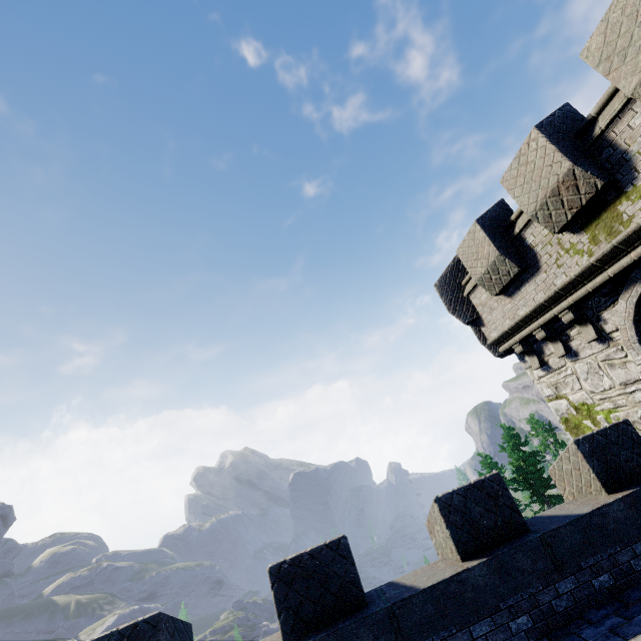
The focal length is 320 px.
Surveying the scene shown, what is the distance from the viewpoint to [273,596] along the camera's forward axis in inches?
195

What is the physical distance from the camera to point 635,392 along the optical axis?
6.89 m

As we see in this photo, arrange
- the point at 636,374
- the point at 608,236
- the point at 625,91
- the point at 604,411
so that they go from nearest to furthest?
the point at 625,91 → the point at 608,236 → the point at 636,374 → the point at 604,411

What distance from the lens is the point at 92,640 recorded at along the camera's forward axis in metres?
4.67

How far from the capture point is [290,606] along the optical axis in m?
4.89

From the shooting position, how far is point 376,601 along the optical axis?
4.99m

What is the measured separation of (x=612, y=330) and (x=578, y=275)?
4.73 ft

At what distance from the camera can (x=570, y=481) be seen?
645 centimetres

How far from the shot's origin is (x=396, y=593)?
5008mm

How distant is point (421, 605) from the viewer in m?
4.73

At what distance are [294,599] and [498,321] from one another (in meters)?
8.55

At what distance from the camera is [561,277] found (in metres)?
7.29

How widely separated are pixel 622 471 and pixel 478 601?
369cm

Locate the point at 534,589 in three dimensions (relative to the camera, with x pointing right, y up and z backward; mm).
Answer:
(3242, -4077, -4859)

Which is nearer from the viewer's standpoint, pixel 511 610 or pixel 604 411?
pixel 511 610

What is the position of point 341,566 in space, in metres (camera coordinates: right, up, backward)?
(0.33, -3.94, -5.14)

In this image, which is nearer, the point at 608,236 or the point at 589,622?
the point at 589,622

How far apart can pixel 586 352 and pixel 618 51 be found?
5929 mm

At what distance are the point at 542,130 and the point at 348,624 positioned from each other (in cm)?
918

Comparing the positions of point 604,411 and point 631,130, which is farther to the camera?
point 604,411

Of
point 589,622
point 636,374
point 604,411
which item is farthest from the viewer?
point 604,411

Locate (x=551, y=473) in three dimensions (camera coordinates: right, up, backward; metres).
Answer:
(4.97, -3.29, -6.89)

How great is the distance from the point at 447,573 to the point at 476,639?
779mm
